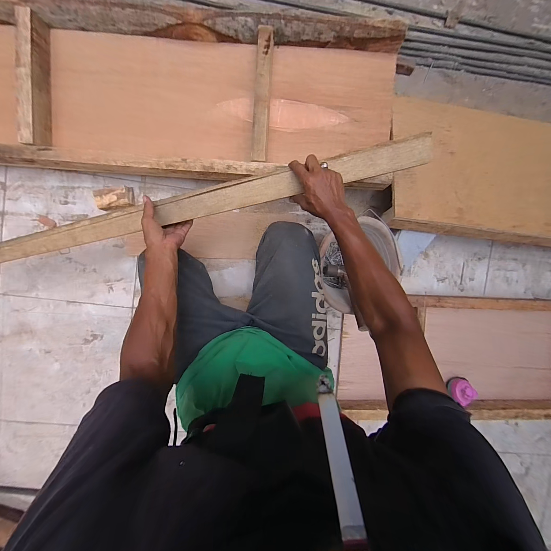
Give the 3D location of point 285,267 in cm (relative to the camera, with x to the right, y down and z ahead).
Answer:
(2.2, -1.7, 51.8)

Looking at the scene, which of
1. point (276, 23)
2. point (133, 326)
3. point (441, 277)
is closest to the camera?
point (133, 326)

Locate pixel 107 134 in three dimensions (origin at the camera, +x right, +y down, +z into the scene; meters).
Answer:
(-0.479, -0.401, 0.691)

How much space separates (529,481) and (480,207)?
105.6 centimetres

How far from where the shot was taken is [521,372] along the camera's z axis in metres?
0.892

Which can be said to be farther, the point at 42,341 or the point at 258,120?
the point at 42,341

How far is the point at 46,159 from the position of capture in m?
0.657

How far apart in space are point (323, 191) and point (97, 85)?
2.475ft

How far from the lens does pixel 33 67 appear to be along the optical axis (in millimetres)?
635

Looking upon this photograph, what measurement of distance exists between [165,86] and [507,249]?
4.083 feet

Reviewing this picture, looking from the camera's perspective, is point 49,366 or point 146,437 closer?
point 146,437

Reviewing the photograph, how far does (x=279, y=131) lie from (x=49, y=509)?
80.5cm

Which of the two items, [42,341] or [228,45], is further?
[42,341]

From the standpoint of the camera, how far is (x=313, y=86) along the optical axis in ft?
2.306

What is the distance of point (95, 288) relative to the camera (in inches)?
30.37

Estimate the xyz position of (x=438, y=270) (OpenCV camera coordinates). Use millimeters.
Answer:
(572, -19, 852)

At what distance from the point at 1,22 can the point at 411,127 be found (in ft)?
3.816

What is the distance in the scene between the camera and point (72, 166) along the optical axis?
2.225ft

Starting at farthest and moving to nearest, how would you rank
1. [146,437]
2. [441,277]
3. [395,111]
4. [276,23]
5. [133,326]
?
[441,277]
[395,111]
[276,23]
[133,326]
[146,437]

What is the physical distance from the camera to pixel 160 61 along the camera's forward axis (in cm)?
70.1

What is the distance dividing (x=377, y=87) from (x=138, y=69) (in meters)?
0.690

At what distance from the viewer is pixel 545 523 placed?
36.23 inches

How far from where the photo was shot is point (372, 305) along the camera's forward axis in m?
0.402
